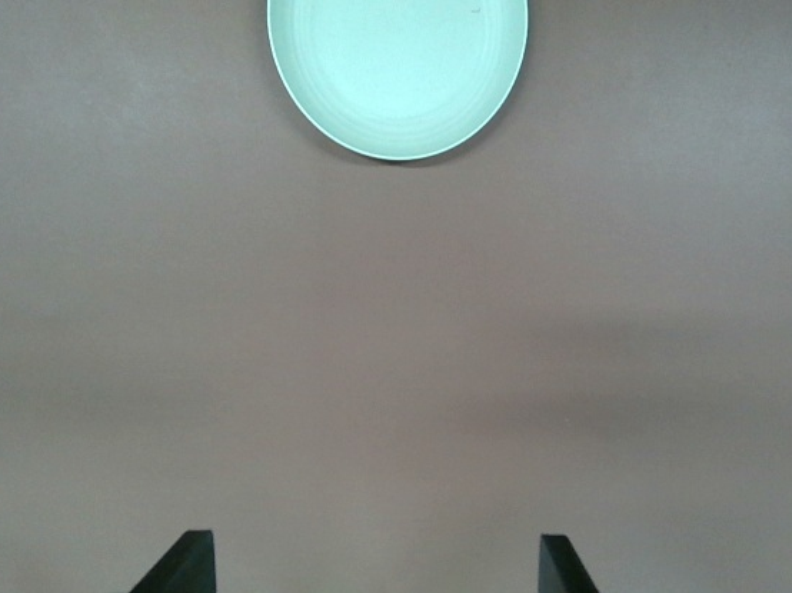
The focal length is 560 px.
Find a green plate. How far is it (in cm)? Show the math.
Position in the image: (396, 72)
Edge pixels: (282, 80), (515, 80)
Size in the image = 515 - 282 = 233 px
True size: about 21.0 cm
Depth = focal length * true size / size in the image = 560 * 21.0 / 233 = 50.5 cm
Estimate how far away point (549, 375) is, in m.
0.60
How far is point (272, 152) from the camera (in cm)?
52.5
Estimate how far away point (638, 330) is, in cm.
59.2
